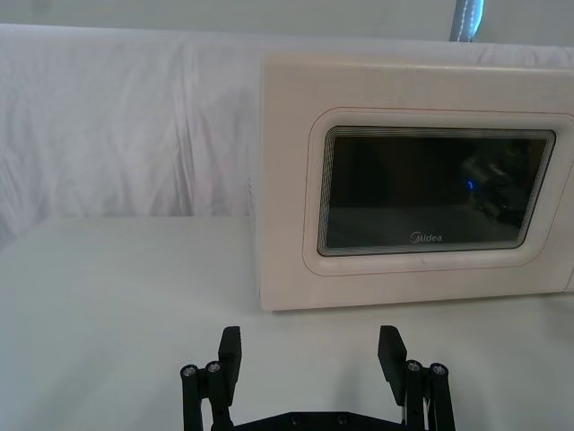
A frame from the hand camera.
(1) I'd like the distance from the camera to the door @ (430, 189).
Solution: Somewhere near 13.7 inches.
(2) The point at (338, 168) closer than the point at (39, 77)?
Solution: Yes
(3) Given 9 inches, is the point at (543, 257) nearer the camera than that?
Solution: No
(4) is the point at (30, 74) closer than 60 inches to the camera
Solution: Yes
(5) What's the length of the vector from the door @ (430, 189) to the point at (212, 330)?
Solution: It comes to 10.2 inches.
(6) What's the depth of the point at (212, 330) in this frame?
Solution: 14.2 inches from the camera.
